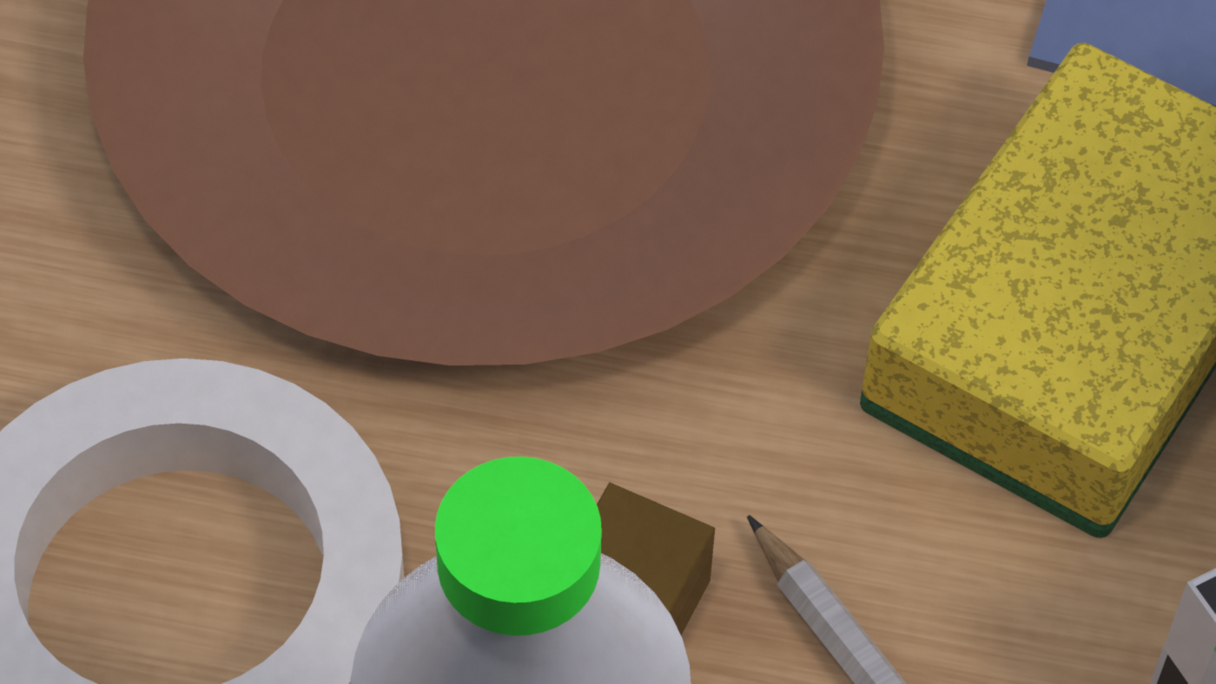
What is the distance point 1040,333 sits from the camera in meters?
0.796

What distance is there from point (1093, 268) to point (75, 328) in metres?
0.269

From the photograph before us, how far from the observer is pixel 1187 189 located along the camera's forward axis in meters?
0.821

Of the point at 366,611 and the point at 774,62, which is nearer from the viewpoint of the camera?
the point at 366,611

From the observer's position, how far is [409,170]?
2.823 ft

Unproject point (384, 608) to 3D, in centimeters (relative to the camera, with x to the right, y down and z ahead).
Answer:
(-4.4, 5.3, 62.0)

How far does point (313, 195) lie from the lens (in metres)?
0.855

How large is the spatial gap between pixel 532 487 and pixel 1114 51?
369mm

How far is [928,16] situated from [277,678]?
28.2 centimetres

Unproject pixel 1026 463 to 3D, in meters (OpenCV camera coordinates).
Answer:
(0.106, 0.031, 0.799)

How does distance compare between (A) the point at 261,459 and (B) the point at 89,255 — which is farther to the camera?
(B) the point at 89,255

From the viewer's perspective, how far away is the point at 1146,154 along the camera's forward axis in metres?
0.826

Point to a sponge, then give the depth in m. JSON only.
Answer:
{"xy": [1065, 298], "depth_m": 0.802}

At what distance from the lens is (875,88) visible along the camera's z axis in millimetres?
854

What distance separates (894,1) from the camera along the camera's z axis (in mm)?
900

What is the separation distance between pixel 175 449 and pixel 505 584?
0.262m

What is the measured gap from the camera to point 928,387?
2.617 feet

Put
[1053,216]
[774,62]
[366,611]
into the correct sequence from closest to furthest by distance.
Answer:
[366,611], [1053,216], [774,62]
